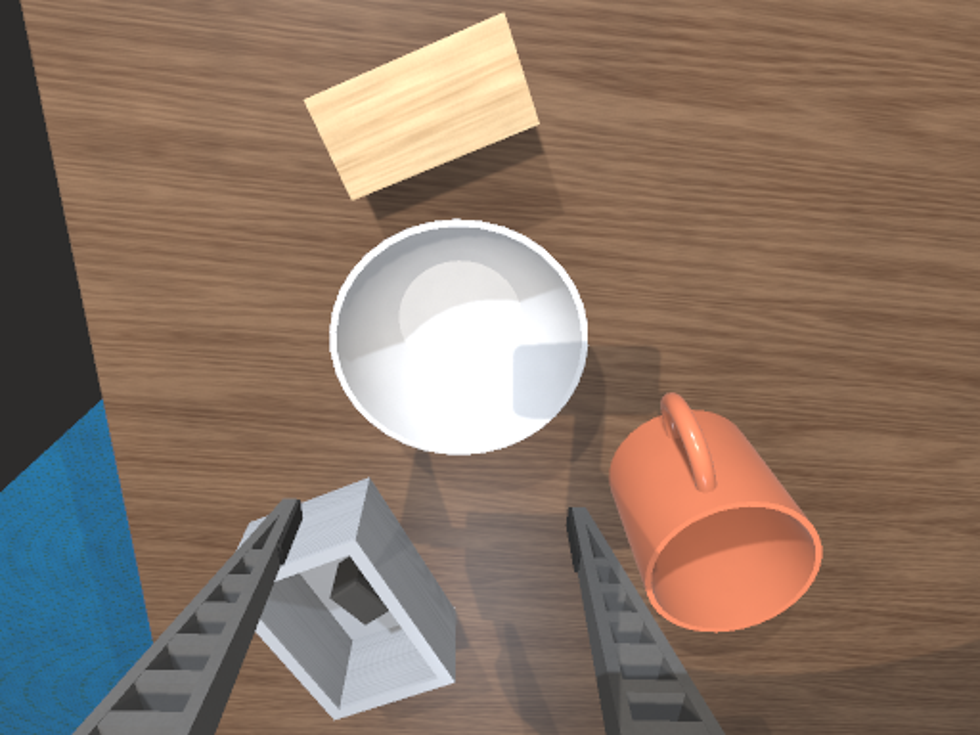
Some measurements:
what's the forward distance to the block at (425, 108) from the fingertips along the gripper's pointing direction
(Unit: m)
Around 0.120 m.

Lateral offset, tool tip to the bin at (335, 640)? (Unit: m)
Left 0.086 m.

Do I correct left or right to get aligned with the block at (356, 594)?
Left.

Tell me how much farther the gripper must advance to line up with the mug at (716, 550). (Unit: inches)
Around 5.1 in.

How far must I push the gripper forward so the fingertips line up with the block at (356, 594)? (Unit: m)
Around 0.120 m.

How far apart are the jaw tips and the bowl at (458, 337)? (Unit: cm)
Around 15.2 cm.

